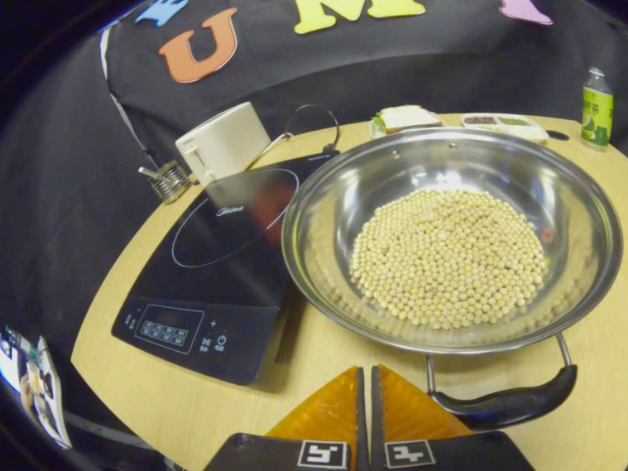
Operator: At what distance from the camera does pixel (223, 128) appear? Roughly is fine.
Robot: The camera is 503 millimetres from pixel (223, 128).
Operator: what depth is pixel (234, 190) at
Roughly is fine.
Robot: About 399 millimetres.
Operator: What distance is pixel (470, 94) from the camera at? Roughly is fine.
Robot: Somewhere near 548 millimetres.
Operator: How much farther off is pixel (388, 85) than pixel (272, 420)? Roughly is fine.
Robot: Depth difference is 446 millimetres.
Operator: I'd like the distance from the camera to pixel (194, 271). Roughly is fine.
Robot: Estimated at 271 millimetres.
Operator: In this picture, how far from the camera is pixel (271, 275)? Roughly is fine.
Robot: Its depth is about 227 millimetres.
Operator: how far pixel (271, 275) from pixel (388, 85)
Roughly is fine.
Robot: Straight line: 678 millimetres.
